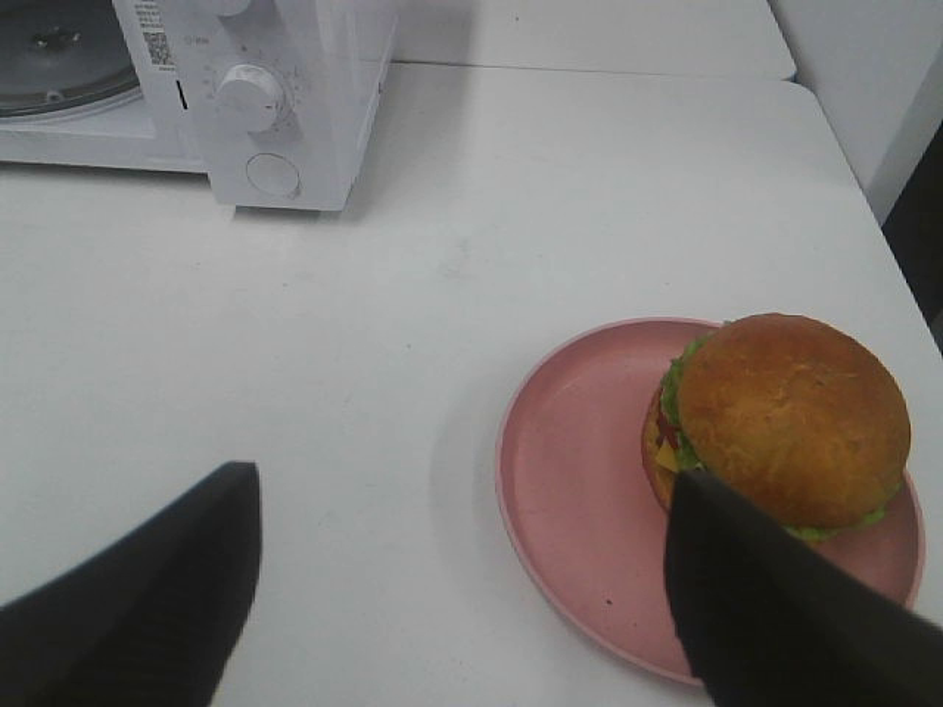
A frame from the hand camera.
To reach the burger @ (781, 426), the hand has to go right.
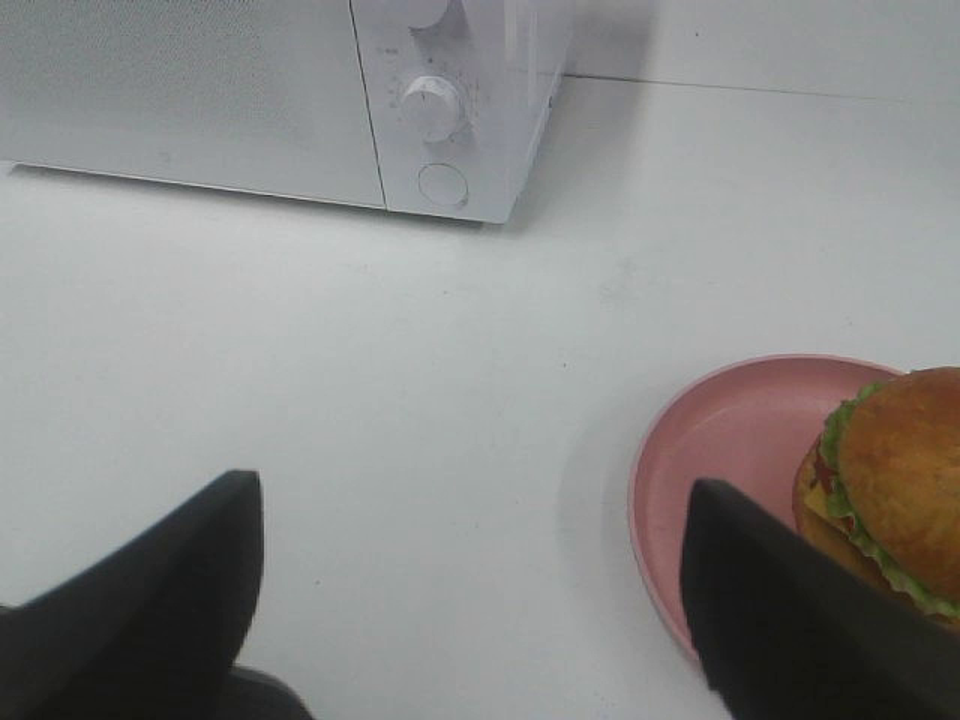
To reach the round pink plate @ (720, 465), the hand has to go right.
